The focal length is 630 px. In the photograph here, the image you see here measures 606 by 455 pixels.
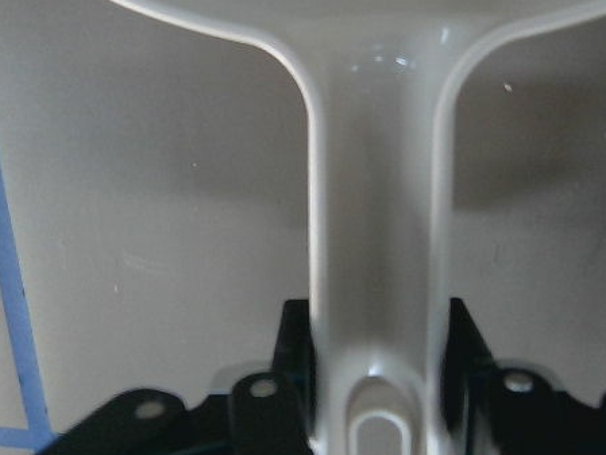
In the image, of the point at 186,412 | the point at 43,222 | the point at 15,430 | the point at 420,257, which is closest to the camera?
the point at 186,412

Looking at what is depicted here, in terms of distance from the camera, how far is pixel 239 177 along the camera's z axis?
211mm

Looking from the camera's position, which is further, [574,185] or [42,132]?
[42,132]

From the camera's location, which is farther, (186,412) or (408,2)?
(408,2)

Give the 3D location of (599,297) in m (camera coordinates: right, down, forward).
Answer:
(0.097, 0.023, 0.204)

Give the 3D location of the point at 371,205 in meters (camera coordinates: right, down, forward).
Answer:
(0.017, -0.005, 0.152)

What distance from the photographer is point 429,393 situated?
148 millimetres

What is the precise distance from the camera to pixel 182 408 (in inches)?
4.43

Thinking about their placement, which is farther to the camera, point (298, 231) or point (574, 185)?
point (298, 231)

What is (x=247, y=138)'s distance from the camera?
0.206m

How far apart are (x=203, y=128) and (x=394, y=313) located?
0.094 m

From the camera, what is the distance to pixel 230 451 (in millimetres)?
86

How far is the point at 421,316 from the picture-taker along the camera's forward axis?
0.148 meters

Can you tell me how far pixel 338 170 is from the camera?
149 mm

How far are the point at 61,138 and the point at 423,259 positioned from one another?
0.446 feet

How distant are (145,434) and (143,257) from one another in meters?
0.134

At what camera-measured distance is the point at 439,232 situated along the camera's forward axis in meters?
0.146

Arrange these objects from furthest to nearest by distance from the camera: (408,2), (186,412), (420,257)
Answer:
1. (408,2)
2. (420,257)
3. (186,412)

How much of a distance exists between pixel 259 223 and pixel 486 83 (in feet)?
0.285

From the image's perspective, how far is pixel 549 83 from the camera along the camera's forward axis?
0.183 meters

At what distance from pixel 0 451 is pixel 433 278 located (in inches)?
8.61

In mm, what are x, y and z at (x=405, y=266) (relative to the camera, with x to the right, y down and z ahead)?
(25, 9, 151)
